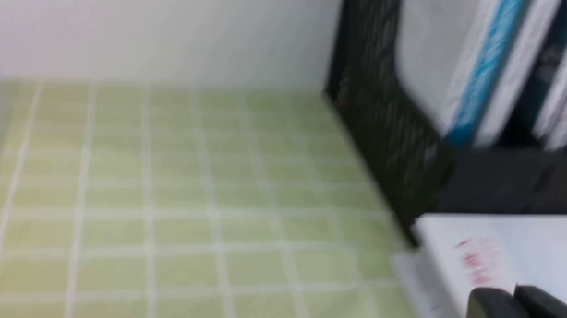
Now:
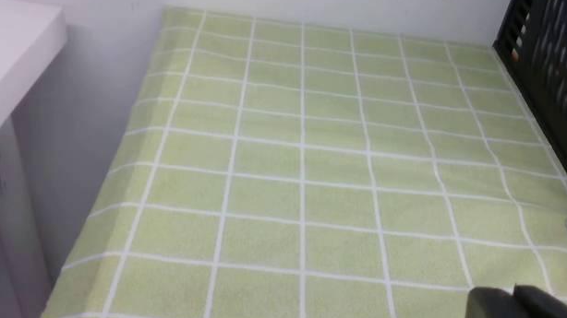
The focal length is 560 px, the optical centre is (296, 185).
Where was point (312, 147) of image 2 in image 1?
[158, 215]
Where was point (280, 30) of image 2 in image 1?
[121, 94]
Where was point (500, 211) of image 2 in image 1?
[333, 254]
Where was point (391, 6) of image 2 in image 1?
[227, 64]
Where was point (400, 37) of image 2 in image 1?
[240, 90]
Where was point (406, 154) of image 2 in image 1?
[249, 209]
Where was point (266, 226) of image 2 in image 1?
[113, 305]
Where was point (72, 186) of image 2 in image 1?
out of view
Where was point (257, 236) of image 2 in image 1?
[104, 317]
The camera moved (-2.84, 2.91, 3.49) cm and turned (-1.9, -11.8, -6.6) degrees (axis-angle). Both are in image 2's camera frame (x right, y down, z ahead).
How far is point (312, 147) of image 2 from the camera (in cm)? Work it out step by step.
In image 1: (158, 215)
Lens distortion: small
With the camera's turn undone = (158, 215) rotated by (1.9, 11.8, 6.6) degrees = (274, 187)
Shift in y = 187 - 147 = 40 px
Pixels from centre = 187 - 185 = 2 px
Depth = (focal length * move down - pixels from centre * move ahead) / shift = (560 * 2.91 - 2 * 3.49) / 40 = (1629.6 - 6.98) / 40 = 1622.62 / 40 = 40.6 cm
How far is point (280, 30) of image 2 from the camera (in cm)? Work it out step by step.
In image 1: (121, 94)
Lens distortion: small
With the camera's turn undone = (121, 94) rotated by (1.9, 11.8, 6.6) degrees = (253, 66)
Shift in y = 66 - 30 = 36 px
Pixels from centre = 66 - 185 = -119 px
Depth = (focal length * move down - pixels from centre * move ahead) / shift = (560 * 2.91 - (-119) * 3.49) / 36 = (1629.6 - (-415.31)) / 36 = 2044.91 / 36 = 56.8 cm
